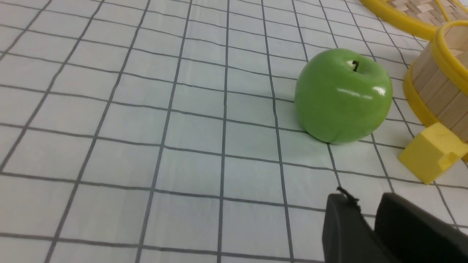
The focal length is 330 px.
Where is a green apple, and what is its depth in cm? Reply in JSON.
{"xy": [343, 85], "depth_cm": 25.4}
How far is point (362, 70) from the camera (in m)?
0.270
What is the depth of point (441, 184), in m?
0.295
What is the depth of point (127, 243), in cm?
19.9
